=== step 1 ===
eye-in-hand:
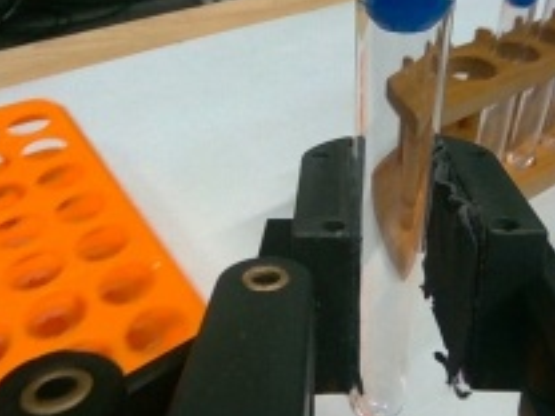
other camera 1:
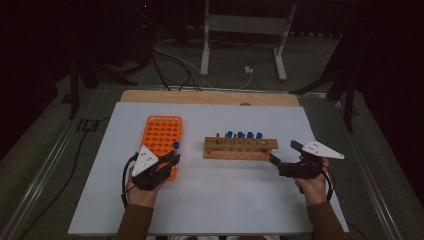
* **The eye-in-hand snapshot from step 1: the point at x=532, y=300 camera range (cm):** 7
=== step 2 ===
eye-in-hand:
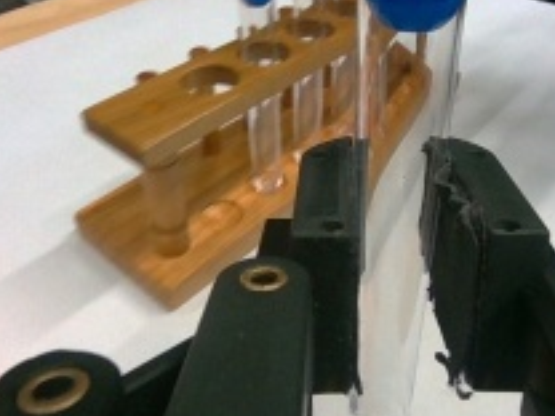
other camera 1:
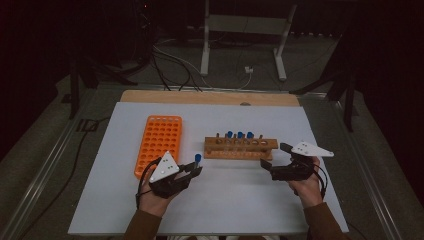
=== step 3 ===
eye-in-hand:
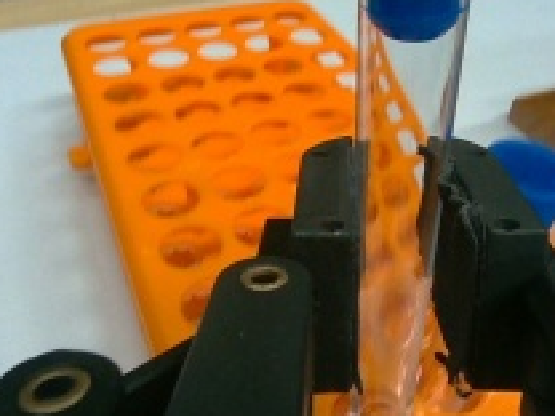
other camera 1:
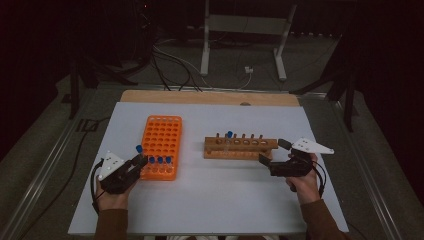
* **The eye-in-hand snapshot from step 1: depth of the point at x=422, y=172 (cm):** 8
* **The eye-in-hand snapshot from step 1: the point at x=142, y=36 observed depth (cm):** 48
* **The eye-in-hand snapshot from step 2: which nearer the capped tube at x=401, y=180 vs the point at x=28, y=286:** capped tube at x=401, y=180
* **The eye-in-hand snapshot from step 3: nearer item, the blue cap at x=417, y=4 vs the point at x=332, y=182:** blue cap at x=417, y=4
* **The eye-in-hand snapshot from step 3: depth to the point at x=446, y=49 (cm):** 7
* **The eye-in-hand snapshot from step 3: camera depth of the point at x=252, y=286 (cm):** 7
